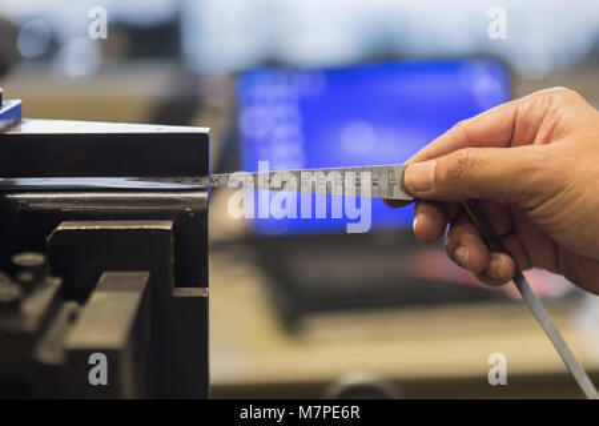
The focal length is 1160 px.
> how much further back is the blue computer monitor at x=356, y=121 compared to point x=115, y=169
Give it in centimeters. Leave out the unit.
72
> Depth estimate for point x=356, y=360, please. Give it in centimeters. Leave out the unit.
133
> whether point x=533, y=105 is farther from the viewer than point x=461, y=296
(yes/no)
No
> Q: distance between point x=356, y=360 and the blue computer monitor at x=356, y=121, in centimeters? Leave out the unit.
30
> What is the distance between point x=461, y=296 and point x=115, y=169, measured point to point, in centimeters? Leave out the unit.
82
